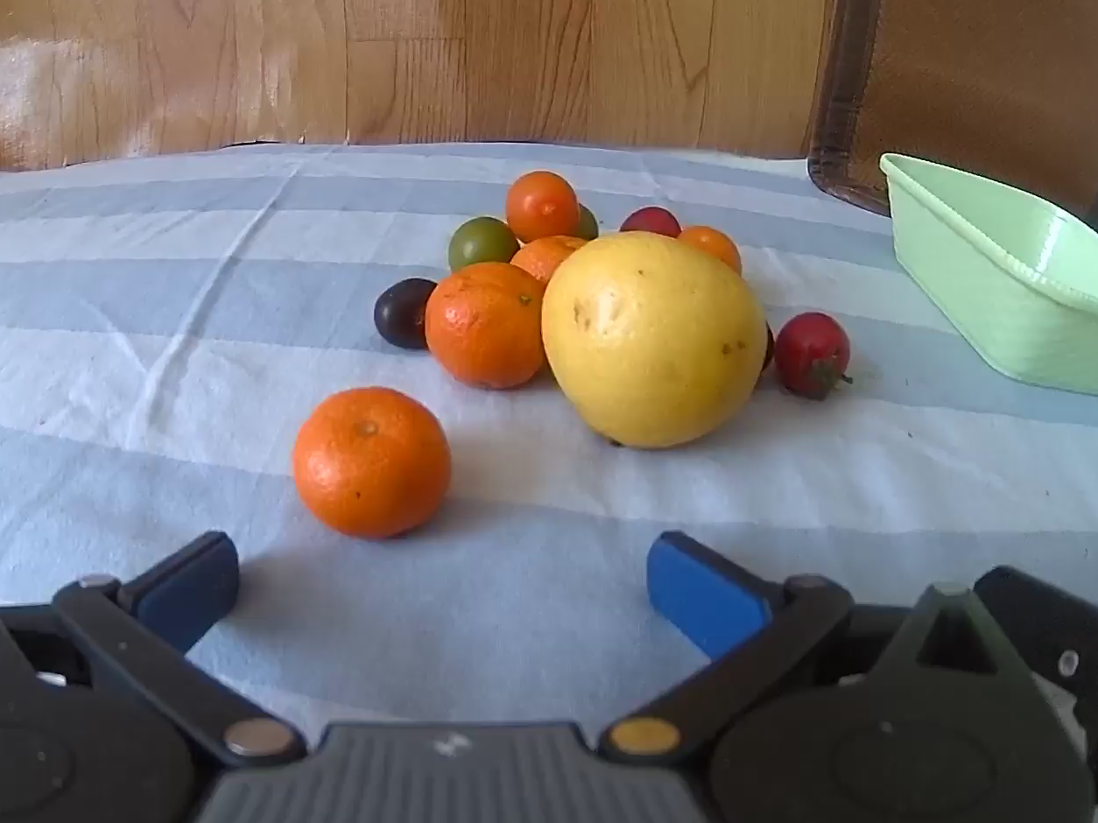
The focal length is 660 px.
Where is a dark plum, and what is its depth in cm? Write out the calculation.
Pixel: (403, 312)
Edge pixels: (397, 346), (408, 278)
Span in the image = sqrt((408 - 397)^2 + (346 - 278)^2) = 69 px
Real span ≈ 2.4 cm
Depth = focal length * real span / span in the image = 660 * 2.4 / 69 = 23.0 cm
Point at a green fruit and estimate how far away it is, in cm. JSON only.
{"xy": [482, 242], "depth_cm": 24.5}
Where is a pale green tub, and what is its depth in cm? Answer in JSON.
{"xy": [1005, 288], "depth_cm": 19.2}
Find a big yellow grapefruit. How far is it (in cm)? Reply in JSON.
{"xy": [652, 338], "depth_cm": 15.1}
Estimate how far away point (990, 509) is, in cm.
15.8
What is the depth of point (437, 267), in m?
0.272
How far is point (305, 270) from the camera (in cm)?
27.2
